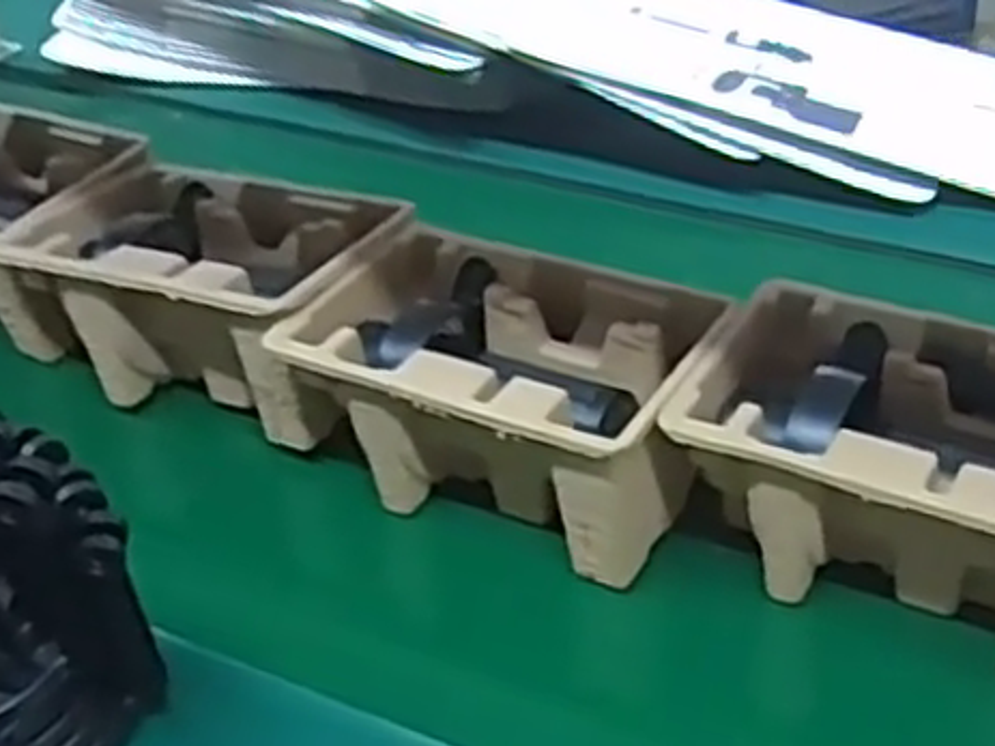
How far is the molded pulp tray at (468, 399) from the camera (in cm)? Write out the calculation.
Endpoints: (270, 352), (682, 449)
True size: about 23.8 cm
Size in pixels = sqrt((682 - 270)^2 + (449 - 352)^2) = 423 px
Focal length: about 1340 px
Distance = focal length * true size / size in pixels = 1340 * 23.8 / 423 = 75.4 cm
